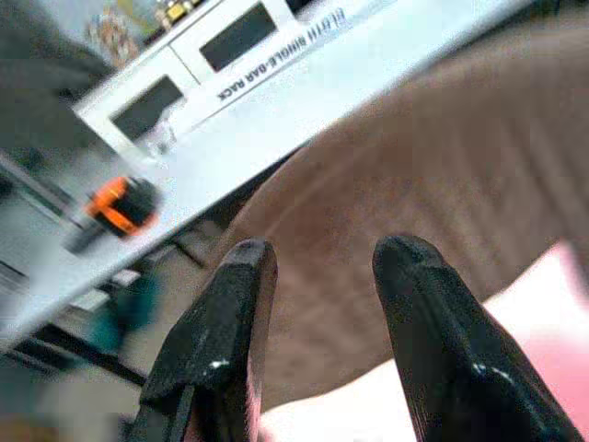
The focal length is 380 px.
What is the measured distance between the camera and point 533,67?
40.0cm

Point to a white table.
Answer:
(275, 110)

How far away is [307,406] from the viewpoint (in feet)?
1.483

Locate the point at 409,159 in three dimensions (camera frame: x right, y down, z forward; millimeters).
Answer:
(136, -71, 445)

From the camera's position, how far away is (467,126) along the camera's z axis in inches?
16.64

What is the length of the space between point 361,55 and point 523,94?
0.368m

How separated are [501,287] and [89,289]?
2.255 feet

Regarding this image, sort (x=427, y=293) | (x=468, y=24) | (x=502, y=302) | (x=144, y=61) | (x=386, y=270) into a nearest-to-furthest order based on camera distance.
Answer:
(x=427, y=293) < (x=386, y=270) < (x=502, y=302) < (x=468, y=24) < (x=144, y=61)

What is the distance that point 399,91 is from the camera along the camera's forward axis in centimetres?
45.2

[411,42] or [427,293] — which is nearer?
[427,293]

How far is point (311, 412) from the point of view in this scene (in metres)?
0.452

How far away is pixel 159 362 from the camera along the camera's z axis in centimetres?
6.1

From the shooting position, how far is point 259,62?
88.0 cm

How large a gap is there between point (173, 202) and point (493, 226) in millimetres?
572

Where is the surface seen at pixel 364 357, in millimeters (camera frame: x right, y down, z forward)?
(89, 177, 482)

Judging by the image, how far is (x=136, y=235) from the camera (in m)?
0.734

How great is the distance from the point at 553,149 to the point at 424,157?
0.130 m

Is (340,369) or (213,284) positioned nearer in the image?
(213,284)
